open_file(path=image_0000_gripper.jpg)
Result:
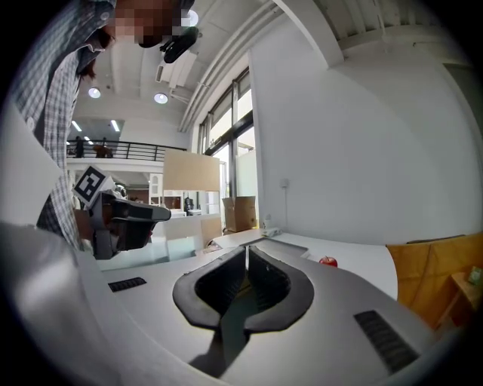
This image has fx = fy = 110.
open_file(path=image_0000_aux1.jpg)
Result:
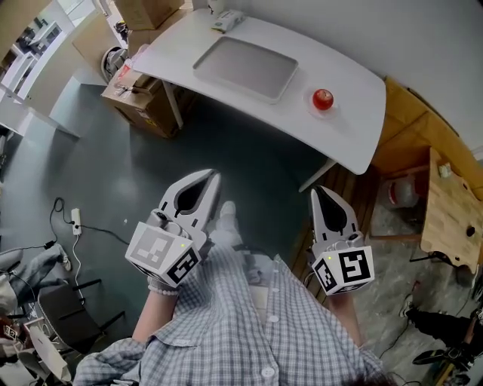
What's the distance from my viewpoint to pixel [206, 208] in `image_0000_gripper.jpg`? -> 2.08m
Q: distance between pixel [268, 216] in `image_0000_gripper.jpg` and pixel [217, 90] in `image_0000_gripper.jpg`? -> 4.21m
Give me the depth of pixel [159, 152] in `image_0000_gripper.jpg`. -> 4.27m
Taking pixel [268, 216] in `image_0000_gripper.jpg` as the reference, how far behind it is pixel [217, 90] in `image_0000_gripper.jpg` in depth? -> 1.82m
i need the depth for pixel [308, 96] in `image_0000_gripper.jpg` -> 0.88m
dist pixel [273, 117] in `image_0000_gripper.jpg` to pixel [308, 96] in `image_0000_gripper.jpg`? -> 0.49m
